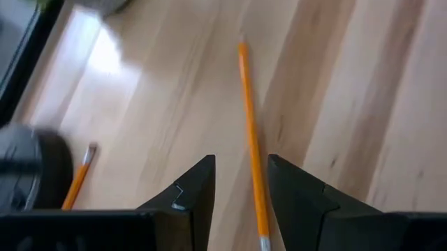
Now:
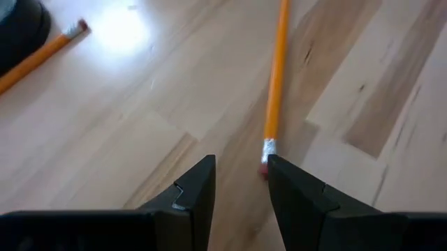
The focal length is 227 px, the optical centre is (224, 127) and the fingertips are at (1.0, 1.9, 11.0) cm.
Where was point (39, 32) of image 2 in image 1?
[66, 168]
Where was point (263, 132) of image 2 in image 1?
[257, 230]
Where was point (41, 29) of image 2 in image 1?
[66, 165]
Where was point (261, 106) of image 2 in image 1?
[251, 197]
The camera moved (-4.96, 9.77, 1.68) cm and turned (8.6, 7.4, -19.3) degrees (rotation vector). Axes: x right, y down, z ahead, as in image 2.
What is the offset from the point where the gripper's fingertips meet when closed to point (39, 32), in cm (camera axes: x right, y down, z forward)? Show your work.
In image 1: (66, 168)
Lens distortion: small
Corrected for the turn = (66, 168) rotated by (-8.6, -7.4, 19.3) degrees = (2, 142)
Disparity in y = 142 - 32 = 110 px
Pixels from centre = 142 - 127 = 15 px
Depth = (focal length × move down - pixels from centre × move ahead) / disparity = (227 × 9.77 - 15 × 1.68) / 110 = (2217.79 - 25.2) / 110 = 2192.59 / 110 = 19.9 cm
Right of the camera ≈ -16.5 cm
Down from the camera ≈ -8.4 cm
From the fingertips = (right, down, depth) - fingertips = (-16.5, -8.4, 19.9) - (1.0, 1.9, 11.0) = (-17.5, -10.3, 8.9) cm
Between the fingers? no
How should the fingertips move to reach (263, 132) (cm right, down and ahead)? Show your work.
In image 1: (257, 230)
Lens distortion: small
Corrected for the turn = (257, 230) rotated by (-8.6, -7.4, 19.3) degrees = (185, 274)
Disparity in y = 274 - 132 = 142 px
Pixels from centre = 274 - 127 = 147 px
Depth = (focal length × move down - pixels from centre × move ahead) / disparity = (227 × 9.77 - 147 × 1.68) / 142 = (2217.79 - 246.96) / 142 = 1970.83 / 142 = 13.9 cm
Right of the camera = (x - centre x) × depth / focal length = (263 - 224) × 13.9 / 227 = 2.4 cm
Down from the camera = (y - centre y) × depth / focal length = (132 - 127) × 13.9 / 227 = 0.3 cm
From the fingertips = (right, down, depth) - fingertips = (2.4, 0.3, 13.9) - (1.0, 1.9, 11.0) = (1.4, -1.6, 2.9) cm
Between the fingers? no
